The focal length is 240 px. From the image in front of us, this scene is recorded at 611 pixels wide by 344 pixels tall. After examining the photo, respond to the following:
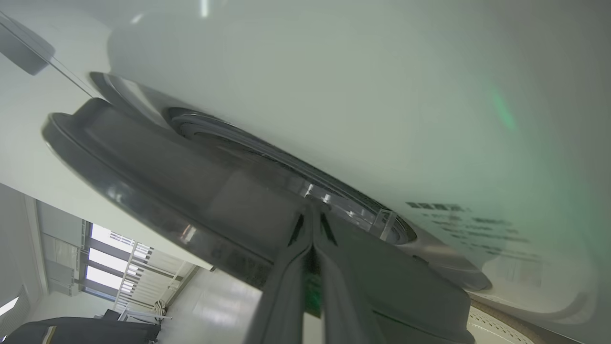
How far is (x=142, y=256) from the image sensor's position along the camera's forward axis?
3468 millimetres

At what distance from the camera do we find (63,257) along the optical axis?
3.177 metres

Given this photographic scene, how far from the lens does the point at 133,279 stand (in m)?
3.670

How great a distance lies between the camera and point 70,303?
3.602m

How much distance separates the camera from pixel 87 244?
3.284 meters

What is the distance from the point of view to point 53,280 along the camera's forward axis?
3.342 metres

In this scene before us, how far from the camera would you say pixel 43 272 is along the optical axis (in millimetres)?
3166
